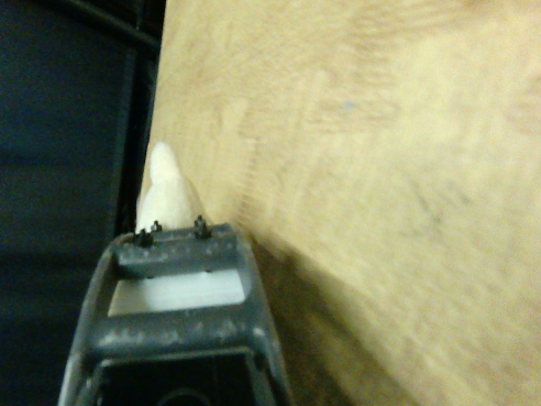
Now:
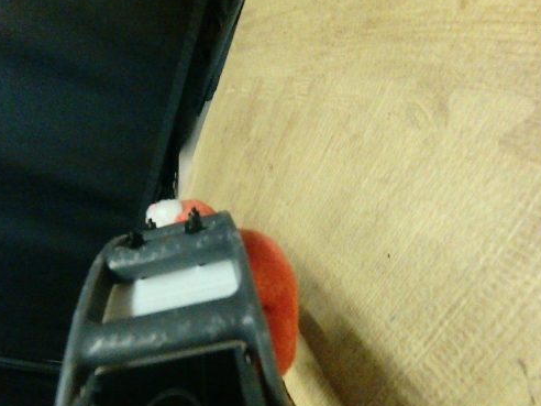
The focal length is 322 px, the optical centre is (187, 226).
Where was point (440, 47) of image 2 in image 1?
[223, 71]
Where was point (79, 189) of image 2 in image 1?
[42, 249]
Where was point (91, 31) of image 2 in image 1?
[39, 114]
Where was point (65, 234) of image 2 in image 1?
[32, 294]
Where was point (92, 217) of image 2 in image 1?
[57, 274]
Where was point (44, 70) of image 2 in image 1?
[2, 150]
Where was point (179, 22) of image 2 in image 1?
[113, 98]
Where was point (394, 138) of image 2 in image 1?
[211, 143]
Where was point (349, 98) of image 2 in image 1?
[196, 124]
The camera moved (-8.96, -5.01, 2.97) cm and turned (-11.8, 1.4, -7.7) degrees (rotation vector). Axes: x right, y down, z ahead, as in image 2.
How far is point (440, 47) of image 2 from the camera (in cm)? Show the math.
In image 1: (223, 71)
Lens distortion: small
With the camera's turn undone = (223, 71) rotated by (11.8, -1.4, 7.7) degrees = (247, -13)
Shift in x = 247 − 440 = -193 px
Pixels from centre = 247 − 187 = 60 px
Depth = (focal length × move right − pixels from centre × move ahead) / shift = (322 × (-8.96) − 60 × 2.97) / (-193) = (-2885.12 − 178.2) / (-193) = -3063.32 / (-193) = 15.9 cm
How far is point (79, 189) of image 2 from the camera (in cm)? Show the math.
In image 1: (42, 249)
Lens distortion: small
With the camera's turn undone = (42, 249) rotated by (11.8, -1.4, 7.7) degrees = (33, 162)
Shift in x = 33 − 79 = -46 px
Pixels from centre = 33 − 187 = -154 px
Depth = (focal length × move right − pixels from centre × move ahead) / shift = (322 × (-8.96) − (-154) × 2.97) / (-46) = (-2885.12 − (-457.38)) / (-46) = -2427.74 / (-46) = 52.8 cm
